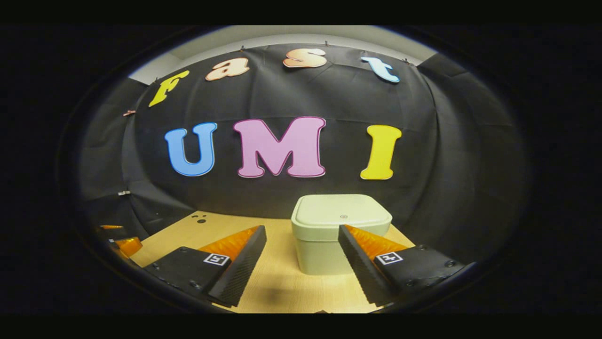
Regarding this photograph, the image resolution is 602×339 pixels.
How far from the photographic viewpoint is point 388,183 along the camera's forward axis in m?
0.65

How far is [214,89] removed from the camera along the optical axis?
48.2 cm

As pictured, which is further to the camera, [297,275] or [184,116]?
[184,116]

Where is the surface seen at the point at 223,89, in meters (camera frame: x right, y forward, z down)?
(-0.342, 0.489, -0.425)

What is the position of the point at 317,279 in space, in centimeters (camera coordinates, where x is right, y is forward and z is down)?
(5.0, 34.2, 36.9)

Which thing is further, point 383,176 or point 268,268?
point 383,176

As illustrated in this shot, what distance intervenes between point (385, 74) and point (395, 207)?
32.16 inches

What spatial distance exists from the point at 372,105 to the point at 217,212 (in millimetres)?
1063

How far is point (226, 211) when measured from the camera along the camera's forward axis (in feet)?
2.57

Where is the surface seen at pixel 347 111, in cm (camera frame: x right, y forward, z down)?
(18.8, 52.6, -28.4)

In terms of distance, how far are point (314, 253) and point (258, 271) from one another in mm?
272

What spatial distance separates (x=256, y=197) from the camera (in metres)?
0.69

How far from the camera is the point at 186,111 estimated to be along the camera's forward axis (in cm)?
47.9

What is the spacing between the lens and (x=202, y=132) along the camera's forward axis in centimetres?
52.7

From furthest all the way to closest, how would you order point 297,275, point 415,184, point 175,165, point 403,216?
1. point 403,216
2. point 415,184
3. point 175,165
4. point 297,275

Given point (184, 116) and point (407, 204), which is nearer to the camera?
point (184, 116)

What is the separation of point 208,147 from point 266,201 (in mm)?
405

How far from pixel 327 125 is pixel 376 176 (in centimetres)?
34.8

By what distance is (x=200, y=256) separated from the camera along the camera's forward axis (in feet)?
0.21

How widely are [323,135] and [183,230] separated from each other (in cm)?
90.1

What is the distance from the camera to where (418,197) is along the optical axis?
69.0 cm

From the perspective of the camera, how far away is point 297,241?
276 millimetres

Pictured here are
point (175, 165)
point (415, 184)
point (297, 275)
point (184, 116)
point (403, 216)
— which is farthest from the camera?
point (403, 216)
